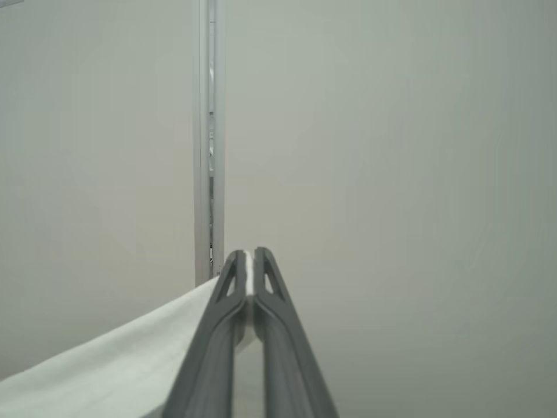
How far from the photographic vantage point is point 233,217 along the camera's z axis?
700 mm

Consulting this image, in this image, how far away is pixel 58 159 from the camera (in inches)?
29.32

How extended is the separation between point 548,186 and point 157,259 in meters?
0.863

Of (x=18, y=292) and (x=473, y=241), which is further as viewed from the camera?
(x=18, y=292)

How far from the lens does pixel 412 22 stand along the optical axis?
0.629m

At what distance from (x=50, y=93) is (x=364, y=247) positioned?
3.007 ft

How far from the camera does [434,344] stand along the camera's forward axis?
0.624 m

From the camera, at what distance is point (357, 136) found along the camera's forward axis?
0.651 m

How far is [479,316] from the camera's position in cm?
60.9

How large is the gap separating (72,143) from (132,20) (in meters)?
0.355

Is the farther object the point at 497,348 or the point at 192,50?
the point at 192,50

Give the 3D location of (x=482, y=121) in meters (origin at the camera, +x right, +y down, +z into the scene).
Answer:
(0.398, -0.172, 0.611)

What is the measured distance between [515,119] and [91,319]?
1.112 m

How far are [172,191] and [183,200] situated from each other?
0.039 metres

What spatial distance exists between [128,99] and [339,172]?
55.8 cm

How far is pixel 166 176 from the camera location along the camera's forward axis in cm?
71.3

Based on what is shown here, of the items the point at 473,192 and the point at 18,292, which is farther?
the point at 18,292

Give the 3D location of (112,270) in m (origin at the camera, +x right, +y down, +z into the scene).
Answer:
(-0.459, 0.169, 0.734)

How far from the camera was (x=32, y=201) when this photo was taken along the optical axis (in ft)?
2.484

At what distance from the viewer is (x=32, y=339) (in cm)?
77.0

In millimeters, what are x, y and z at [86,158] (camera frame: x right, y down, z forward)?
(-521, -140, 736)
